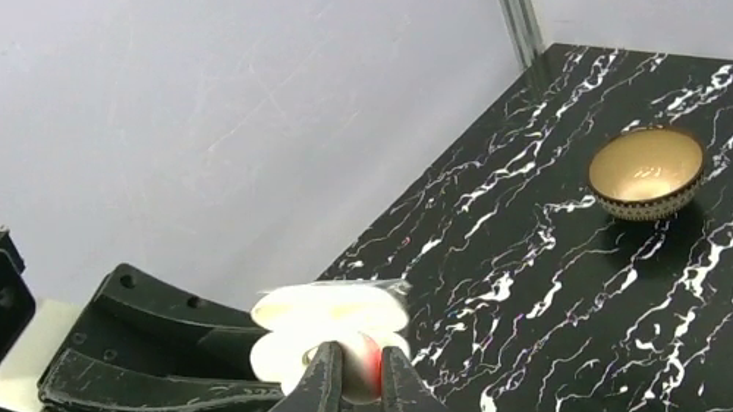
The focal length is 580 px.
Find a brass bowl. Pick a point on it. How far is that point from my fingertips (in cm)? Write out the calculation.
Where the fingertips would meet: pixel (362, 359), depth ≈ 14.9 cm
Brass bowl: pixel (645, 175), depth ≈ 60.4 cm
Ahead = object depth − fingertip depth = 60.4 − 14.9 = 45.5 cm
Right of the fingertips ≈ 29.4 cm
Down from the fingertips ≈ -13.5 cm
Total distance = √(ahead² + right² + down²) = √(45.5² + 29.4² + (-13.5)²) = 55.8 cm
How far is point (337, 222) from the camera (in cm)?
81.5
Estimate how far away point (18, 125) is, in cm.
55.5
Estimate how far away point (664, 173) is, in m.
0.591
